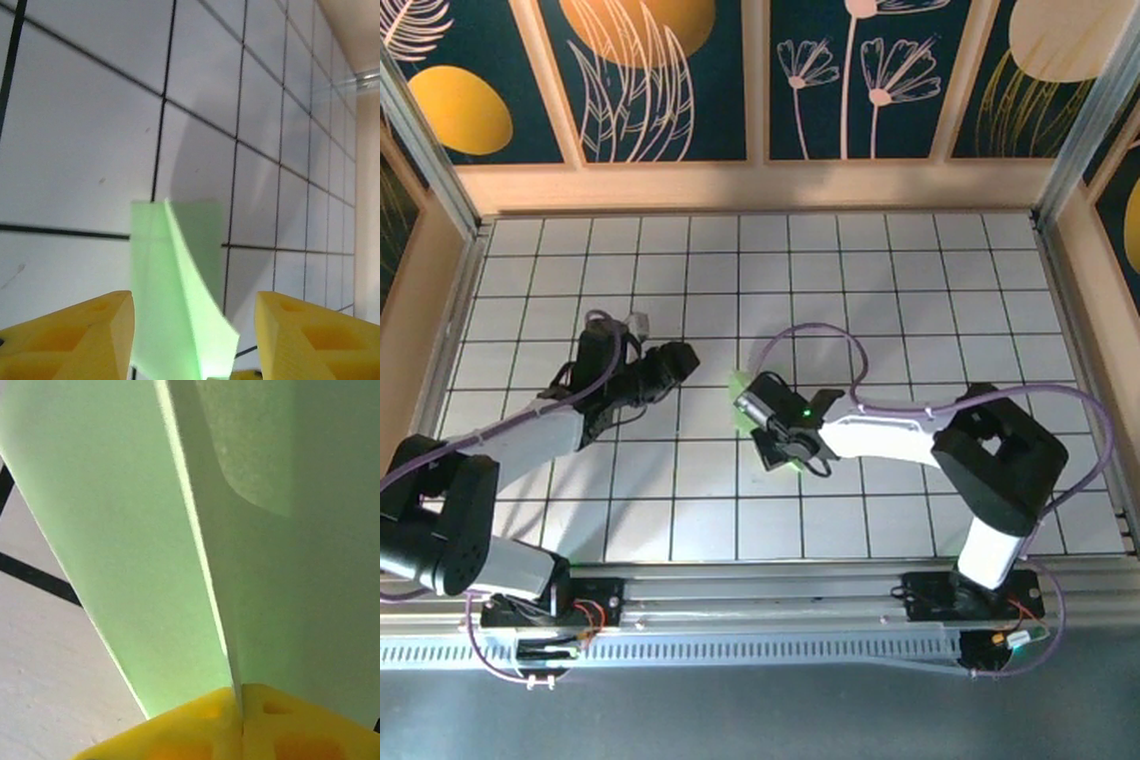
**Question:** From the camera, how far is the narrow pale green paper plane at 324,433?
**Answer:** 9.5 cm

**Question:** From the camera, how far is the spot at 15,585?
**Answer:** 10.7 cm

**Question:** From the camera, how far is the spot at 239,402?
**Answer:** 9.5 cm

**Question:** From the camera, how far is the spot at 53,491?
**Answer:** 10.4 cm

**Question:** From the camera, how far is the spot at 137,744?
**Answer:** 7.2 cm

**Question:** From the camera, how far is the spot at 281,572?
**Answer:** 9.9 cm

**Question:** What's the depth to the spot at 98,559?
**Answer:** 10.5 cm

